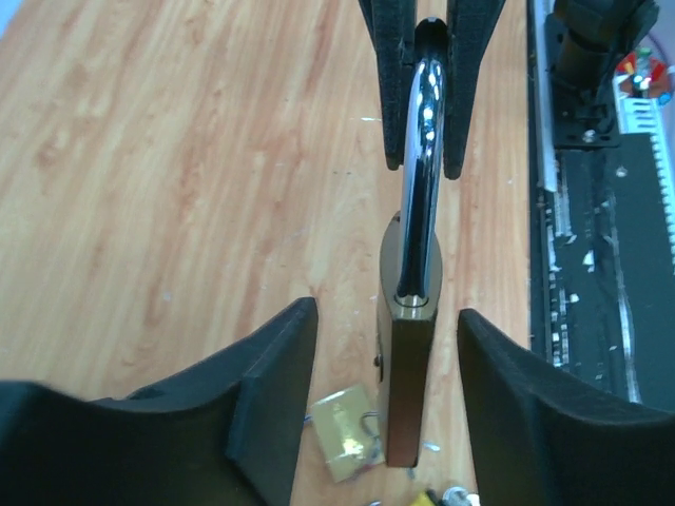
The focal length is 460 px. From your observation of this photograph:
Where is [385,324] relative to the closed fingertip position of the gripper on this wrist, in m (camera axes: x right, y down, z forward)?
(-0.004, -0.003, -0.040)

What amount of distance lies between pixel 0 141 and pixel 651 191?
74.0 centimetres

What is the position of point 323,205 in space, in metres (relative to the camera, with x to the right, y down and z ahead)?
(-0.014, -0.050, 0.483)

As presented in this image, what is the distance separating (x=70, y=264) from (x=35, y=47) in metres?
0.346

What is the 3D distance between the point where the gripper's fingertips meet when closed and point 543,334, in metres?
0.305

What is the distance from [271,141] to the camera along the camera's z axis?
0.528m

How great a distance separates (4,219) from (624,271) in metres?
0.652

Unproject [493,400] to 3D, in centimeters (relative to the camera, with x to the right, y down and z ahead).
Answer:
(3.1, 2.9, 8.7)

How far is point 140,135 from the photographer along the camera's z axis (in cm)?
56.2

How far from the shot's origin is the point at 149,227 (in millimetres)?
506

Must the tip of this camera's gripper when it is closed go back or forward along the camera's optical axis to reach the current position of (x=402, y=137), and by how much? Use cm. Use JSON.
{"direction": "back", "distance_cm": 4.9}

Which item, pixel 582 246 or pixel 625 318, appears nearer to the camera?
pixel 625 318

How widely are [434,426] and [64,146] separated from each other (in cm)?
52.3

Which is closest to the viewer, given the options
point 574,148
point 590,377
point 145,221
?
point 590,377

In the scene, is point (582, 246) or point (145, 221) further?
point (145, 221)

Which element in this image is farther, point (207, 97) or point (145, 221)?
point (207, 97)

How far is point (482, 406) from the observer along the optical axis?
0.317 feet

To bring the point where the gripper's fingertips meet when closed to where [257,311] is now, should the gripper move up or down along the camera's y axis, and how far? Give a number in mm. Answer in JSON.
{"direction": "down", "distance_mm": 36}

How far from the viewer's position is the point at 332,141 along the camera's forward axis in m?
0.515

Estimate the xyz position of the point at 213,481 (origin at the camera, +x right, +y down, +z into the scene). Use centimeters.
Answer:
(-1.7, 3.2, 6.6)

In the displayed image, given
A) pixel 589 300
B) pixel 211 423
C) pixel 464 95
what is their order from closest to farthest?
pixel 211 423, pixel 464 95, pixel 589 300

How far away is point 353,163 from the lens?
1.635 feet

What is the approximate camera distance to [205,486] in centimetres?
6.5

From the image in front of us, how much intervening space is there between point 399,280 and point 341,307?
13.22 inches

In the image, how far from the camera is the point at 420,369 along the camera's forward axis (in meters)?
0.105

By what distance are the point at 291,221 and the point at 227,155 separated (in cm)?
11.9

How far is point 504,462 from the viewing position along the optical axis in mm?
78
